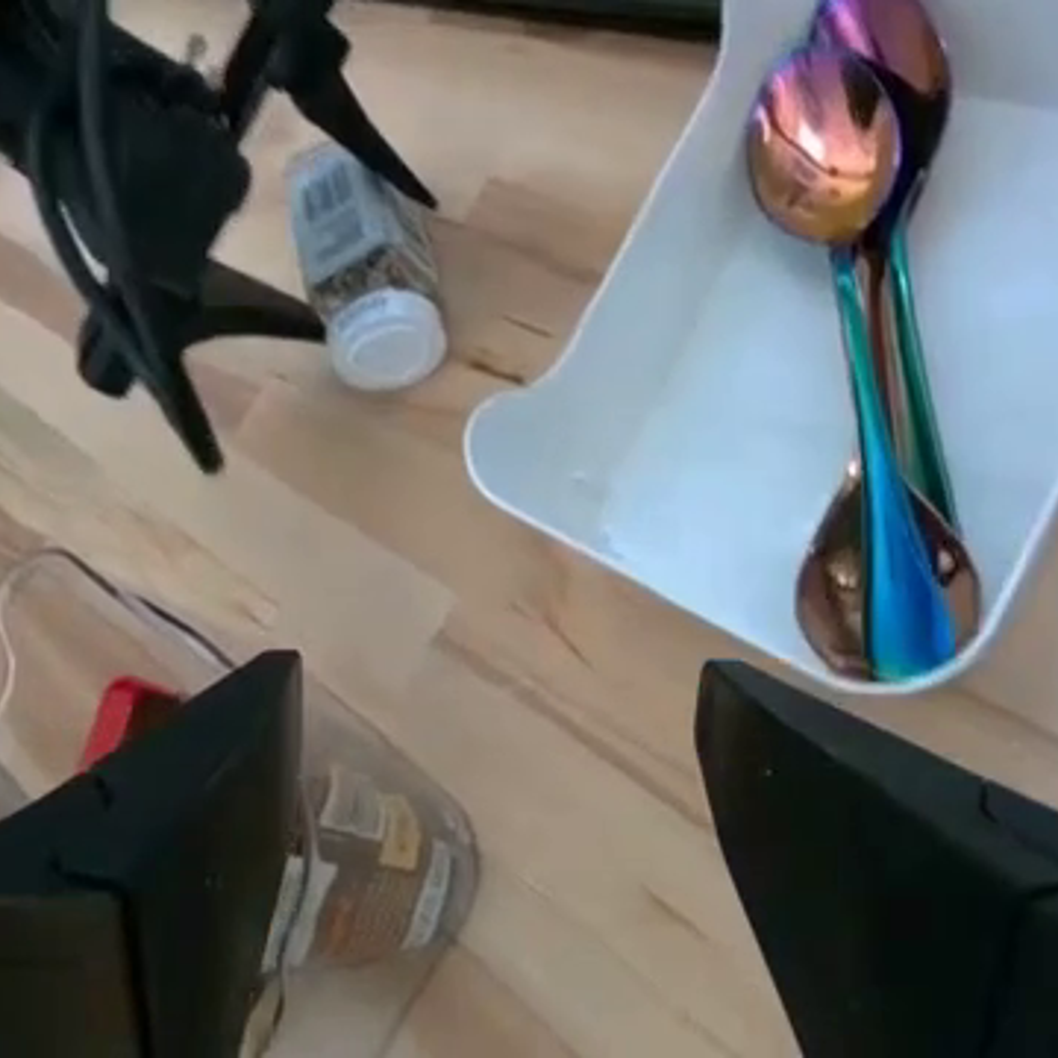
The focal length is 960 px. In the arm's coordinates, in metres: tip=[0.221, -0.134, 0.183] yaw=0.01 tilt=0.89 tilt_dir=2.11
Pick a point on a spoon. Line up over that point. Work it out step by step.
Spoon: at (821, 121)
Where the gripper would land: (828, 827)
Gap right in the picture ≈ 0.036 m
Gap up in the picture ≈ 0.191 m
Picture right, in the arm's axes = (cos(yaw), sin(yaw)) = (cos(0.01), sin(0.01)) = (1.000, 0.010)
Picture up, in the arm's axes = (-sin(yaw), cos(yaw)) = (-0.010, 1.000)
Move = gap right × picture right + gap up × picture up = 0.036 × (1.000, 0.010) + 0.191 × (-0.010, 1.000) = (0.034, 0.191) m
Target = tip + move = (0.221, -0.134) + (0.034, 0.191) = (0.255, 0.057) m
Distance to move = √(0.034² + 0.191²) = 0.194 m
Lined up before the move (within 0.02 m)? 0.194 ≥ 0.02, so no
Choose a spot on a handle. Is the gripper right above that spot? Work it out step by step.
Handle: at (906, 615)
Where the gripper would land: (828, 827)
Gap right in the picture ≈ 0.032 m
Gap up in the picture ≈ 0.042 m
Picture right, in the arm's axes = (cos(yaw), sin(yaw)) = (cos(0.01), sin(0.01)) = (1.000, 0.010)
Picture up, in the arm's axes = (-sin(yaw), cos(yaw)) = (-0.010, 1.000)
Move = gap right × picture right + gap up × picture up = 0.032 × (1.000, 0.010) + 0.042 × (-0.010, 1.000) = (0.032, 0.042) m
Target = tip + move = (0.221, -0.134) + (0.032, 0.042) = (0.253, -0.092) m
Distance to move = √(0.032² + 0.042²) = 0.053 m
Lined up (within 0.02 m)? 0.053 ≥ 0.02, so no
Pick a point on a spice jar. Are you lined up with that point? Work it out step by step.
Spice jar: at (365, 251)
Where the gripper would land: (828, 827)
Gap right in the picture ≈ -0.127 m
Gap up in the picture ≈ 0.213 m
Picture right, in the arm's axes = (cos(yaw), sin(yaw)) = (cos(0.01), sin(0.01)) = (1.000, 0.010)
Picture up, in the arm's axes = (-sin(yaw), cos(yaw)) = (-0.010, 1.000)
Move = gap right × picture right + gap up × picture up = -0.127 × (1.000, 0.010) + 0.213 × (-0.010, 1.000) = (-0.129, 0.212) m
Target = tip + move = (0.221, -0.134) + (-0.129, 0.212) = (0.092, 0.078) m
Distance to move = √((-0.129)² + 0.212²) = 0.248 m
Lined up (within 0.02 m)? 0.248 ≥ 0.02, so no
